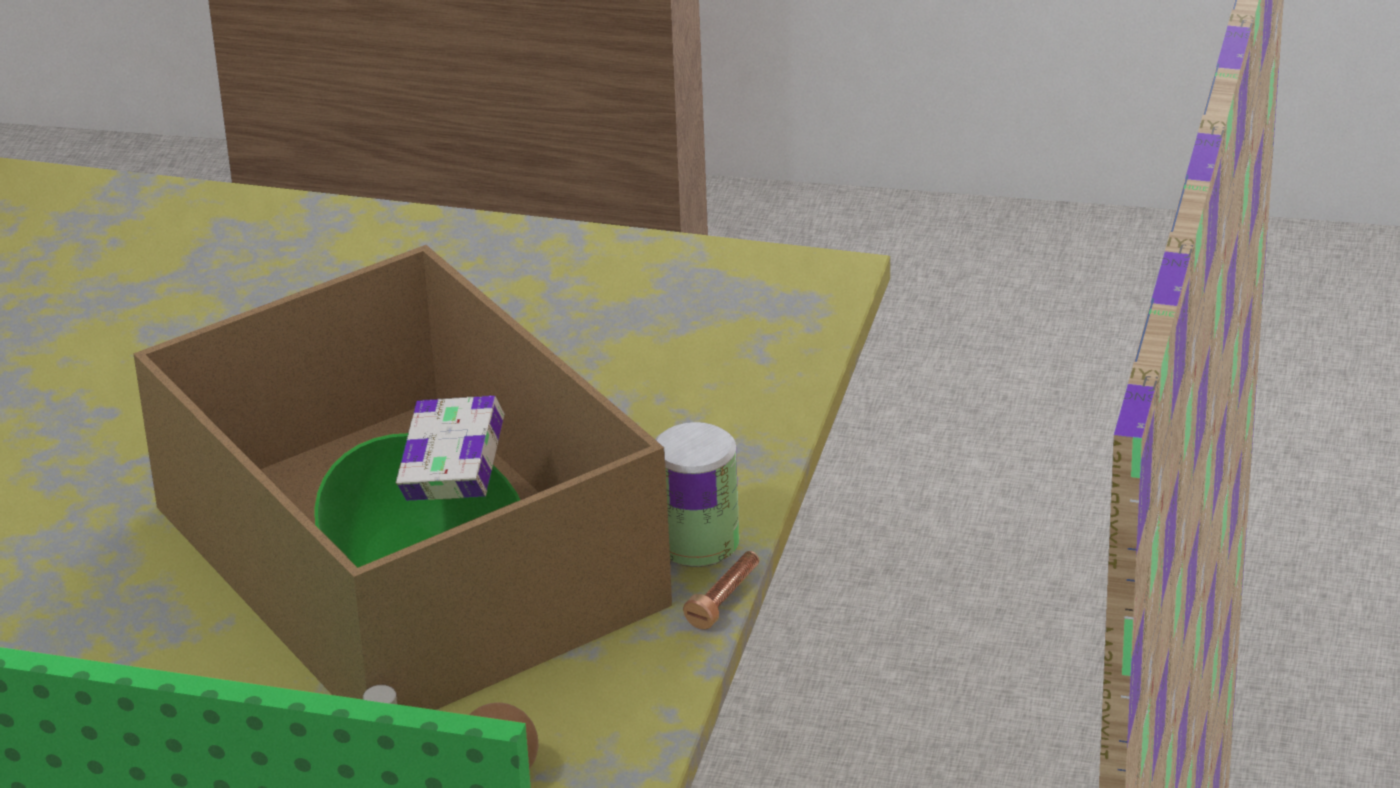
What depth does the camera see the can located at (701, 493) at (m)? Reply in plain English. The can located at (701, 493) appears at a camera distance of 3.0 m.
So which is further, the box located at (450, 448) or point (279, 770)? Reply in plain English. For the box located at (450, 448) versus point (279, 770), the deeper object is the box located at (450, 448).
Range to point (31, 225) (m)? Reply in plain English. The distance from the camera to point (31, 225) is 3.6 m.
Estimate the camera's range to the bolt located at (709, 603). Report lengths in m. Reply in plain English. The image puts the bolt located at (709, 603) at a depth of 3.0 m.
How far off is the bolt located at (709, 603) from the can located at (701, 493) (m)? Reply in plain English. Going straight from the can located at (701, 493) to the bolt located at (709, 603) covers 0.1 m.
depth of point (343, 547)
Report lengths in m. Reply in plain English. Along the camera's viewing axis, point (343, 547) is 3.0 m out.
